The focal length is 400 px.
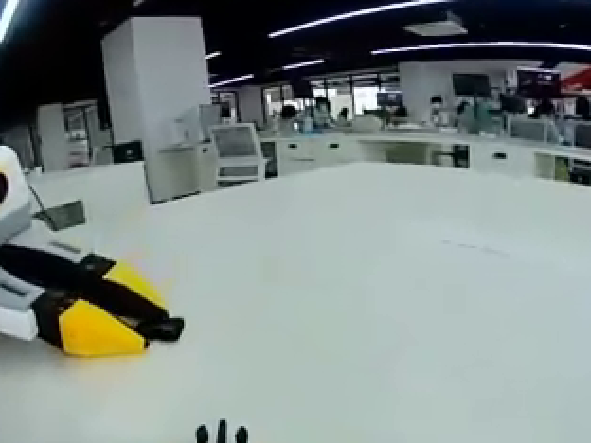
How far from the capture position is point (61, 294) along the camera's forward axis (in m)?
0.195

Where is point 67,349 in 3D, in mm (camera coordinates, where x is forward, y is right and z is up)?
(184, -123, -68)

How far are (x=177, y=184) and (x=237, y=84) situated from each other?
2.179 meters

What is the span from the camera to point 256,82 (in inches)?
234.19

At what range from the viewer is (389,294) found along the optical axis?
0.262m

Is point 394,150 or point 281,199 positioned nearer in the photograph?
point 281,199

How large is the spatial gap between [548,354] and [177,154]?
15.967 feet

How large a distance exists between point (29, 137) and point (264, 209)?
19.090 ft

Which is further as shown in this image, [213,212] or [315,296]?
[213,212]

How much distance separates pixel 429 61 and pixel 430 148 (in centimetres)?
291.1

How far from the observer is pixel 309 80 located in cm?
588.0

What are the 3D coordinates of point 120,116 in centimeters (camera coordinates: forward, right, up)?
(485.0, -225.4, 147.3)

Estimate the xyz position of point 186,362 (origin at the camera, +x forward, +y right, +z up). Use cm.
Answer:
(19.5, -5.6, -7.4)

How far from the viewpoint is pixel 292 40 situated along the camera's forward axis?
18.787ft

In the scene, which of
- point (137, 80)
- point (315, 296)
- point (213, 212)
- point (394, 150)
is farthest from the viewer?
point (137, 80)

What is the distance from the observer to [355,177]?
815 millimetres

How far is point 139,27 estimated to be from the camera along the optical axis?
4.339 m

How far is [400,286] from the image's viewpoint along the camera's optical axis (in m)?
0.271

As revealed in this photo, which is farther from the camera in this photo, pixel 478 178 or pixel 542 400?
pixel 478 178

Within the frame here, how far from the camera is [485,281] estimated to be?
0.890 feet

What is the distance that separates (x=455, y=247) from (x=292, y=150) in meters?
2.965

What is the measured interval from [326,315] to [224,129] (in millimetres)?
3406

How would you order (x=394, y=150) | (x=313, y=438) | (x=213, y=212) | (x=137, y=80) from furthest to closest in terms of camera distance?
(x=137, y=80) → (x=394, y=150) → (x=213, y=212) → (x=313, y=438)
